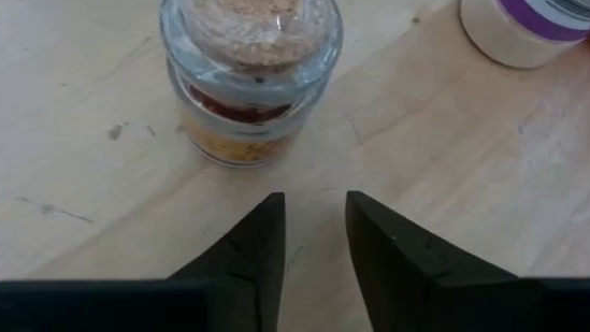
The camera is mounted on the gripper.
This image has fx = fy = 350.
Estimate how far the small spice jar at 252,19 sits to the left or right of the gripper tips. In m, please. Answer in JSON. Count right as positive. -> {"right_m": -0.015}
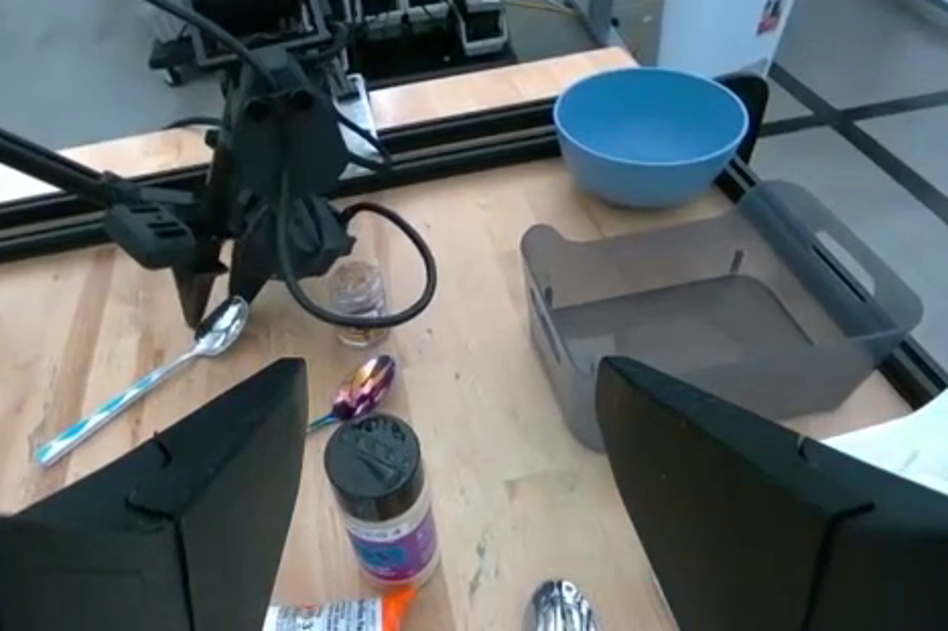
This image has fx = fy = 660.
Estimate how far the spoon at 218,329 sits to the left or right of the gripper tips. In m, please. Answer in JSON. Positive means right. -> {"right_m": -0.138}
